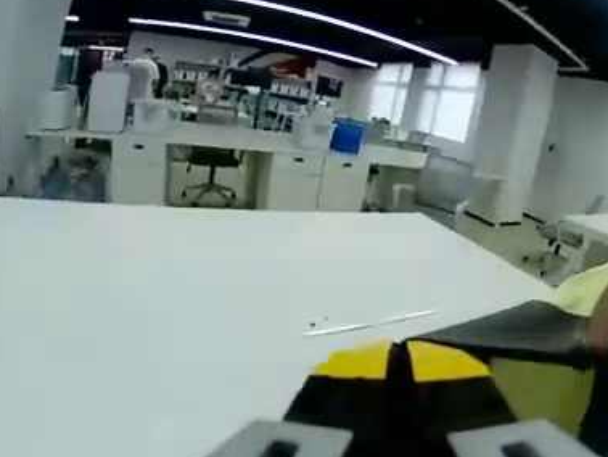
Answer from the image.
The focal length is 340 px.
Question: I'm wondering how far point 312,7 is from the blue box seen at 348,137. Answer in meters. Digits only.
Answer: 3.06

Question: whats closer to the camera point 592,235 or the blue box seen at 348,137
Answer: point 592,235

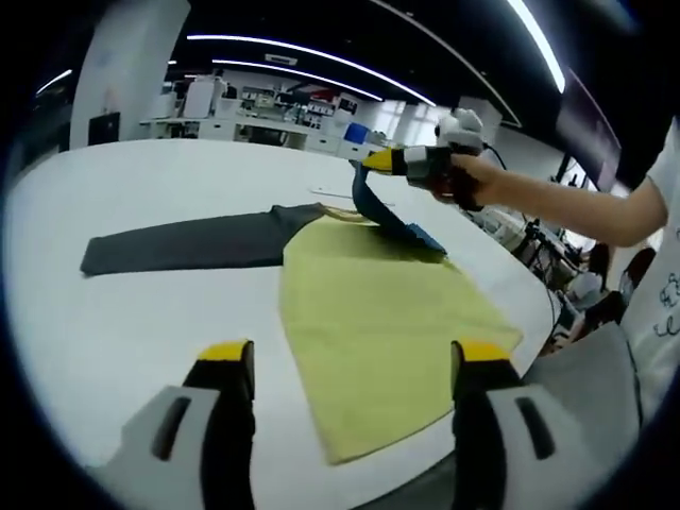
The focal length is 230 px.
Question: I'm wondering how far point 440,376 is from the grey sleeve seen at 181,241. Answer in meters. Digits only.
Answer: 0.38

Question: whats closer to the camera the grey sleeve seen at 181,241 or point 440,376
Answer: point 440,376

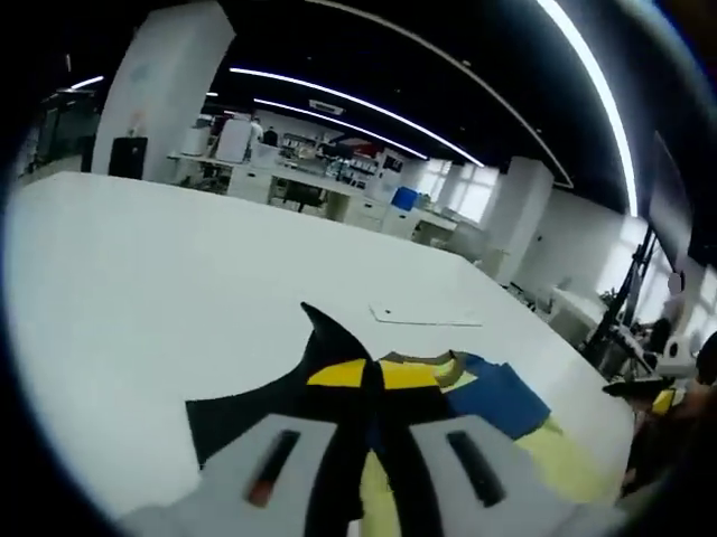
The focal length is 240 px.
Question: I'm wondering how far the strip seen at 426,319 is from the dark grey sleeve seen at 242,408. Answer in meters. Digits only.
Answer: 0.37

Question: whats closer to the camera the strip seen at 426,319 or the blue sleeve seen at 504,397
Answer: blue sleeve

